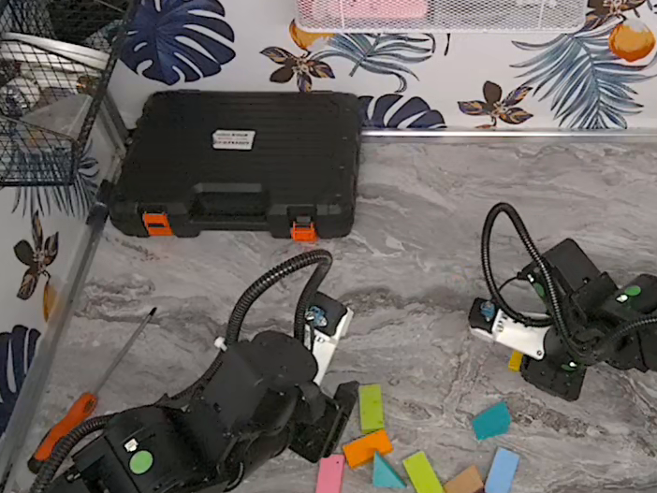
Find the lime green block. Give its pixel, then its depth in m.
(419, 466), 0.871 m
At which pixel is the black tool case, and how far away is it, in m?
(285, 166), 1.153 m
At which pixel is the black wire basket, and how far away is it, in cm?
(3, 85), 85.6 cm
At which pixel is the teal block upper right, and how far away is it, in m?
(495, 420), 0.919 m
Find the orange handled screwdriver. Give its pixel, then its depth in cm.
(79, 413), 90.8 cm
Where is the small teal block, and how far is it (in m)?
(385, 475), 0.845 m
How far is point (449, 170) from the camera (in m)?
1.195
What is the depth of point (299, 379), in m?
0.522
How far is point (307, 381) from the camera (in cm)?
52.8
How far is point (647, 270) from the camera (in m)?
1.063
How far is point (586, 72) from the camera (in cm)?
118.3
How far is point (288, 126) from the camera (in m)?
1.169
